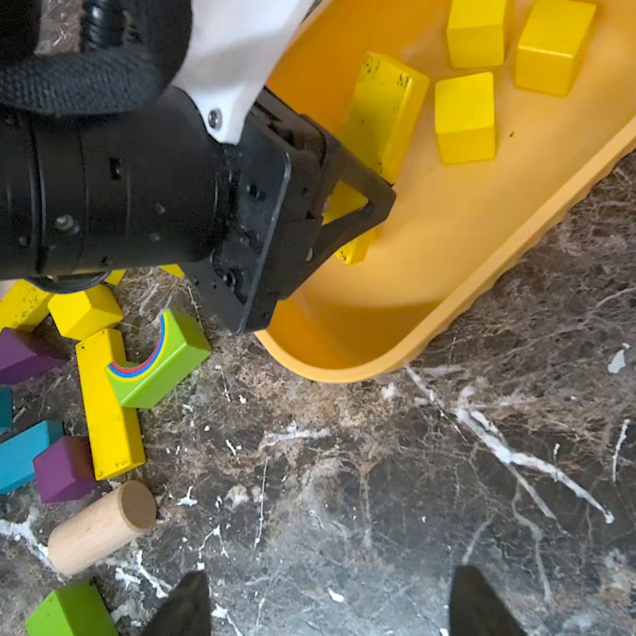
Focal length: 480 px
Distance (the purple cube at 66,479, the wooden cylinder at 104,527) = 4.1 cm.
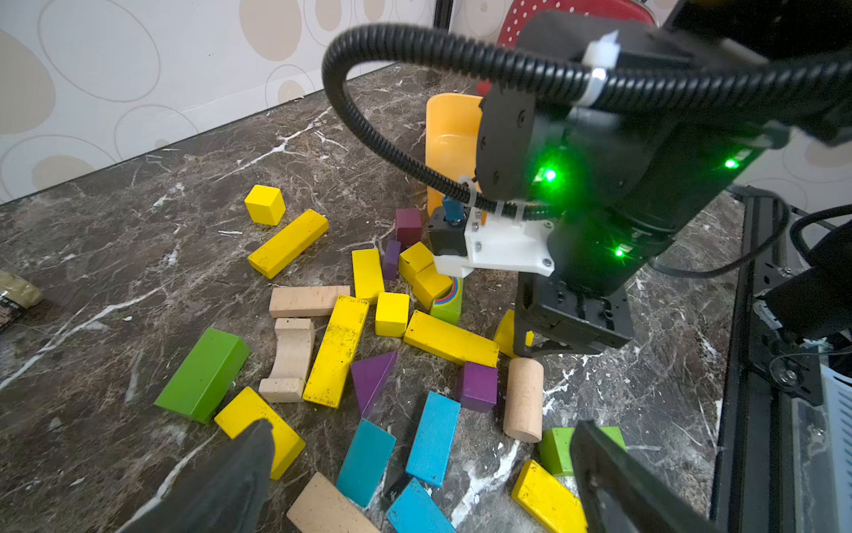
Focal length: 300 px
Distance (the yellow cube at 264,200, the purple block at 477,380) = 29.1 cm.
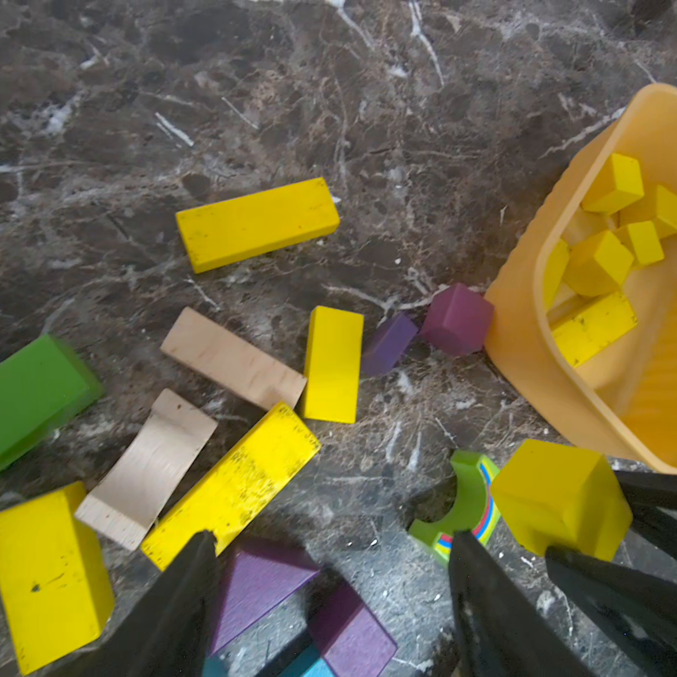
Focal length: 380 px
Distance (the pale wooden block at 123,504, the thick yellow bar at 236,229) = 13.9 cm.
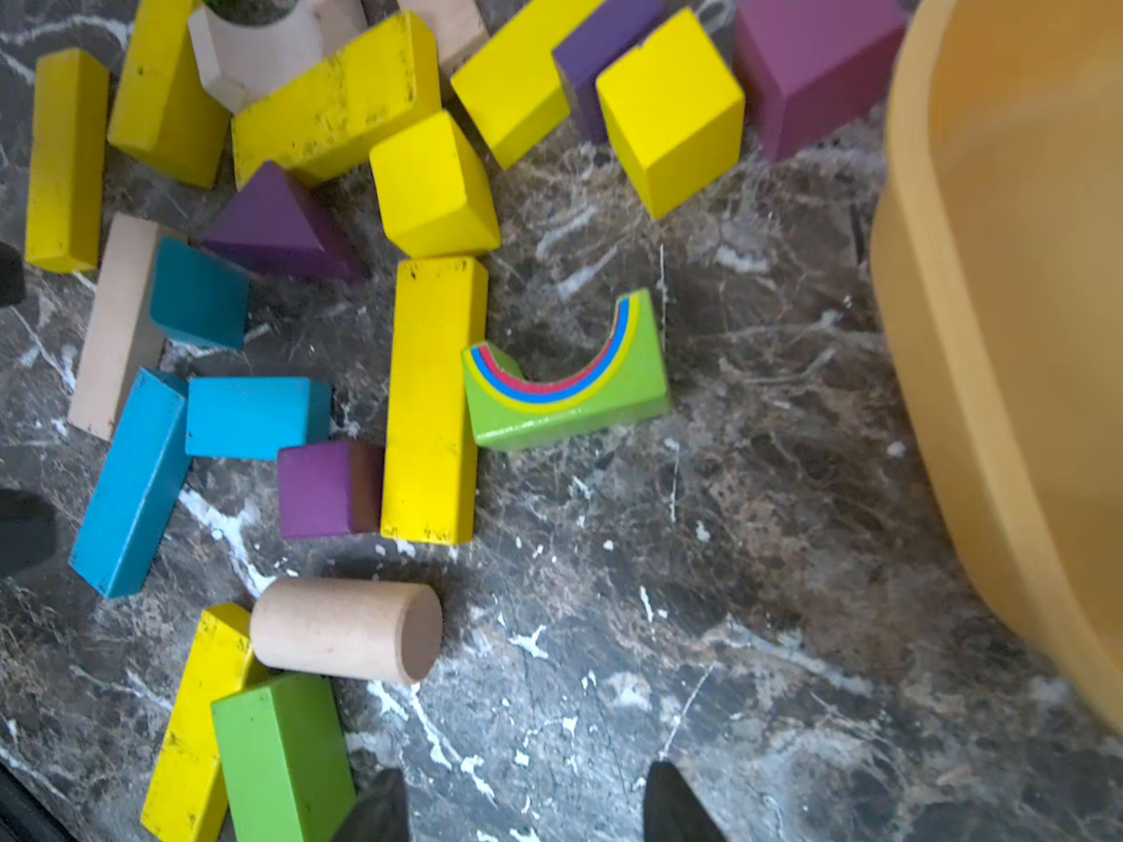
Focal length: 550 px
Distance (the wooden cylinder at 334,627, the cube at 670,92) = 17.7 cm.
